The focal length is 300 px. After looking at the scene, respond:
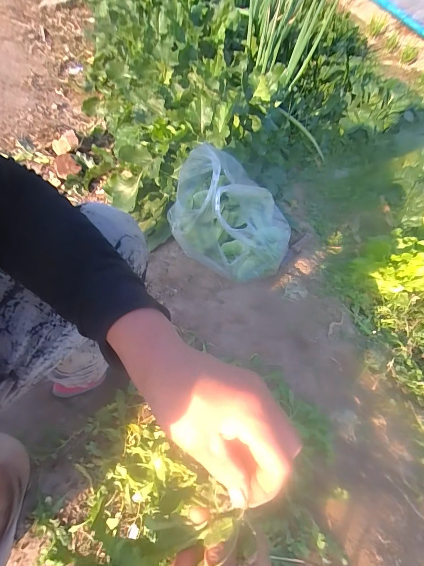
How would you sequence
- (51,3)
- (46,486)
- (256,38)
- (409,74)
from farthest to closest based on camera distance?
(409,74), (51,3), (256,38), (46,486)

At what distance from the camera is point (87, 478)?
58.3cm

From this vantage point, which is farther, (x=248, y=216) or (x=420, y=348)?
(x=420, y=348)

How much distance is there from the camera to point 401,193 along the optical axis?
1.188 m

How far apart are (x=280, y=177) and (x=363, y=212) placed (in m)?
0.454

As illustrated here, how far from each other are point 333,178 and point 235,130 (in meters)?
0.719

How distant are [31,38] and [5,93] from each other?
45.9 cm

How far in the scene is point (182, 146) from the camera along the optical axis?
0.843m

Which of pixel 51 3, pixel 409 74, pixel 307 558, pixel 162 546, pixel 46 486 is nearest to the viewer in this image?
pixel 162 546

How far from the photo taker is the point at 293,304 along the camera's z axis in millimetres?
803

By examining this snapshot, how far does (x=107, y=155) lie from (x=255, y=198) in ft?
1.917

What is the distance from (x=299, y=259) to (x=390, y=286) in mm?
282

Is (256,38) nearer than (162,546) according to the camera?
No

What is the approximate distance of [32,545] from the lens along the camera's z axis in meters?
0.509

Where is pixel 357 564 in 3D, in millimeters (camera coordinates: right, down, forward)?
(237, 460, 487)

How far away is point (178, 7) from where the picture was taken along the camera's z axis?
1.101 meters

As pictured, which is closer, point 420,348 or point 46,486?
point 46,486

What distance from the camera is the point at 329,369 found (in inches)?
28.56

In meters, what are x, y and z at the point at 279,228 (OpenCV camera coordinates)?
(0.176, -0.141, 0.803)

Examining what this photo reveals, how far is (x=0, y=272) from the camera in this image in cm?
34.3

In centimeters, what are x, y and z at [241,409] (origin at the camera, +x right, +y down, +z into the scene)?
(1.8, 7.8, 18.5)

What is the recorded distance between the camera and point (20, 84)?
49.45 inches

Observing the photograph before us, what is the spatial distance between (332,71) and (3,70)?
4.703 feet
